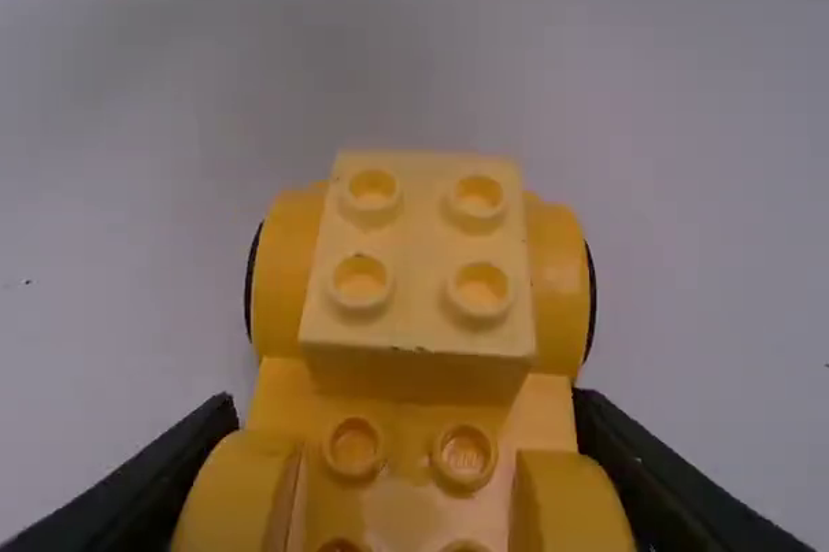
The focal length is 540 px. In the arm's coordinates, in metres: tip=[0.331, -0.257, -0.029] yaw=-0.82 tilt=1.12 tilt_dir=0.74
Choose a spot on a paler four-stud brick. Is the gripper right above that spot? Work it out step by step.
Paler four-stud brick: at (421, 254)
Where the gripper would land: (405, 422)
Error right in the picture ≈ 0.002 m
Error up in the picture ≈ 0.014 m
Picture right, in the arm's axes = (cos(yaw), sin(yaw)) = (cos(-0.82), sin(-0.82)) = (0.682, -0.731)
Picture up, in the arm's axes = (-sin(yaw), cos(yaw)) = (0.731, 0.682)
Move = error right * picture right + error up * picture up = 0.002 * (0.682, -0.731) + 0.014 * (0.731, 0.682) = (0.012, 0.008) m
Target = tip + move = (0.331, -0.257) + (0.012, 0.008) = (0.343, -0.249) m
Length of the move = sqrt(0.012^2 + 0.008^2) = 0.014 m
Lined up (within 0.02 m)? 0.014 < 0.02, so yes
